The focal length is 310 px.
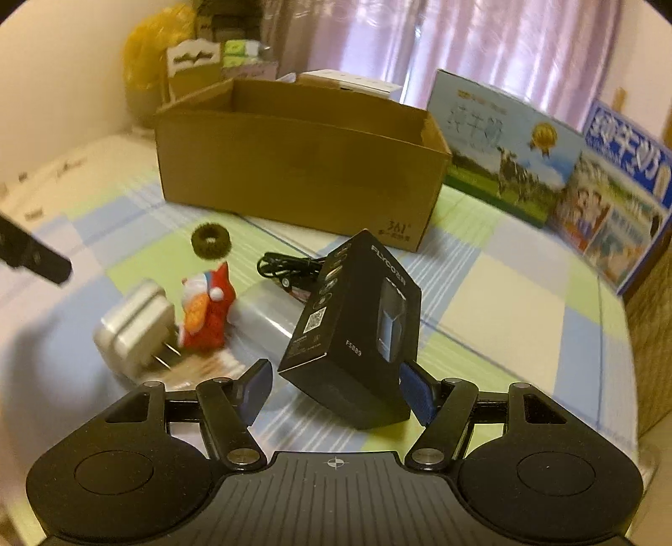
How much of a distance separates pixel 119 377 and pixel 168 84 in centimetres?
131.2

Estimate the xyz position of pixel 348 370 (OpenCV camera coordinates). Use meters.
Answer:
(0.006, 0.041, 0.155)

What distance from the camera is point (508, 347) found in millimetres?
281

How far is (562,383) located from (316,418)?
25.5cm

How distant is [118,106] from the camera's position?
110.8cm

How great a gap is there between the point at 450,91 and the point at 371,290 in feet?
1.397

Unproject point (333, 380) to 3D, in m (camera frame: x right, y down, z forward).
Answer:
(-0.002, 0.048, 0.160)

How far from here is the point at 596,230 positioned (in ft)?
1.351

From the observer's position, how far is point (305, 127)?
0.902ft

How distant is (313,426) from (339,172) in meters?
0.238

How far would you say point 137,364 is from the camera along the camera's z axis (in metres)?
0.187

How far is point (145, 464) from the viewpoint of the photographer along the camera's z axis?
0.047 metres

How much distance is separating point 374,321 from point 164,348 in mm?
164

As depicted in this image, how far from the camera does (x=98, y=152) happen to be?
102.7 cm

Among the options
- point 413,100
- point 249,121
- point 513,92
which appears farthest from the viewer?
point 413,100

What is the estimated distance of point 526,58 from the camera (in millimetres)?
870

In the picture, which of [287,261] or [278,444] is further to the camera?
[287,261]

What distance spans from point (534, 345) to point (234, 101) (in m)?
0.556

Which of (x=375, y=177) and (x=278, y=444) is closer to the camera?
(x=278, y=444)

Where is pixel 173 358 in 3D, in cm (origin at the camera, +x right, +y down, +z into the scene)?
(-12.6, 5.3, 21.5)

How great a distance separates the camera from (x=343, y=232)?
0.355 m

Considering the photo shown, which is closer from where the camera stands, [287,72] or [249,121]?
[249,121]

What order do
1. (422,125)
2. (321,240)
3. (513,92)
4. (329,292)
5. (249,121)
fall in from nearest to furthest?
(329,292) < (249,121) < (321,240) < (422,125) < (513,92)
